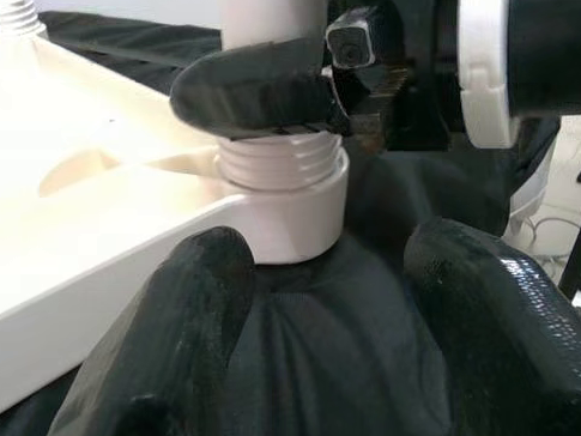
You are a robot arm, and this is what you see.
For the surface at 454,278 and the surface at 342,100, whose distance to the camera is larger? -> The surface at 342,100
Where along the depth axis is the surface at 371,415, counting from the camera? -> Roughly 13.1 cm
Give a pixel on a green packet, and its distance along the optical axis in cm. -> Not in this picture
